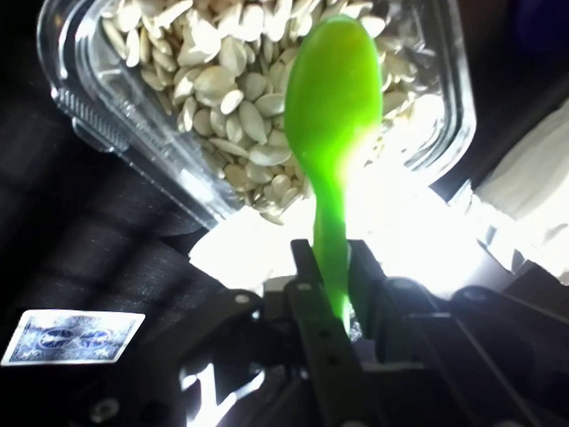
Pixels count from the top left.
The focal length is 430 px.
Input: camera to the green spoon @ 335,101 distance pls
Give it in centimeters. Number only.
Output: 14.6
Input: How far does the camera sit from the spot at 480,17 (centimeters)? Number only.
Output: 29.4
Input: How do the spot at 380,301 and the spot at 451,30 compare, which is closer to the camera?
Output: spot at 380,301
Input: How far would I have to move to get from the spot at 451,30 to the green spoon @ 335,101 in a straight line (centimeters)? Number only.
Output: 7.9
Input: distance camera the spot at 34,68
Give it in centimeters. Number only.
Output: 19.1
